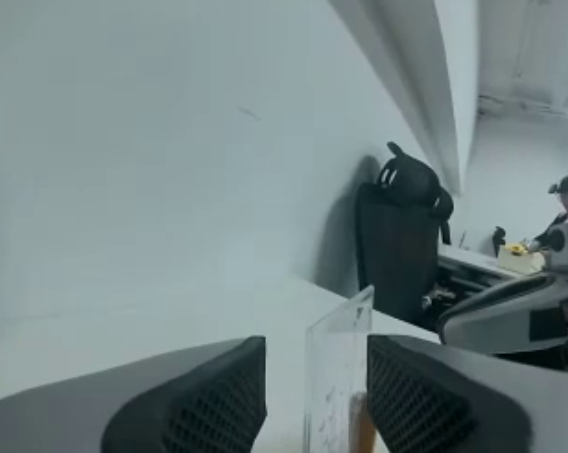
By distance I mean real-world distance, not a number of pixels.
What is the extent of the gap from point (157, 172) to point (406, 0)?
0.708 m

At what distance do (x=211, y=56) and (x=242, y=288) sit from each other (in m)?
0.358

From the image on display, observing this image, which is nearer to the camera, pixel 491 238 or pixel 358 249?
pixel 358 249

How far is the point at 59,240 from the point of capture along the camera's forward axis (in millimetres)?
239

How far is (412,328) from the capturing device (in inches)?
16.94

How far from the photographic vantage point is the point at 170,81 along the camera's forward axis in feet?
0.936

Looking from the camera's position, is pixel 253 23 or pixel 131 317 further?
pixel 253 23

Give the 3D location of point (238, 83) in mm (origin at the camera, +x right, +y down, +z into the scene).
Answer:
(-67, -200, 362)

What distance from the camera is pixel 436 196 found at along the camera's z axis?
95.5cm

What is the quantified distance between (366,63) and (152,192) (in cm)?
63.3

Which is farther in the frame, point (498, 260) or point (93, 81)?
point (498, 260)

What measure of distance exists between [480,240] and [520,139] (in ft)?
6.333

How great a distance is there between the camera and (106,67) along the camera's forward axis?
226 millimetres

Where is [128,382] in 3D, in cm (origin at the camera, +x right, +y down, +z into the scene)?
(-4.6, 4.6, 7.3)

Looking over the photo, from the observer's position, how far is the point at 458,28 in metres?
0.841

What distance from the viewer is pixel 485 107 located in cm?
370.5

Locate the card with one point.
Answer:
(336,394)

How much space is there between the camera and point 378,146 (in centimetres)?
86.3
